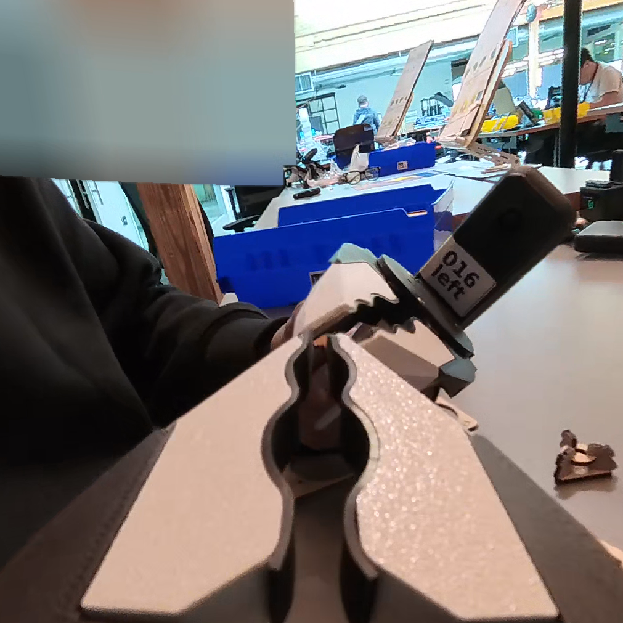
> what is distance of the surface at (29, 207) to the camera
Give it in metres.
about 0.322 metres
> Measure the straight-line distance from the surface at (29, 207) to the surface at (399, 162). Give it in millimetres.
about 2002 millimetres
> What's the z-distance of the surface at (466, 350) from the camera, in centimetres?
about 25.3 centimetres
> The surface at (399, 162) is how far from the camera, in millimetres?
about 2173 millimetres
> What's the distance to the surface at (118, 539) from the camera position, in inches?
about 2.8 inches
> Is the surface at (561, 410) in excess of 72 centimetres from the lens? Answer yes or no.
no
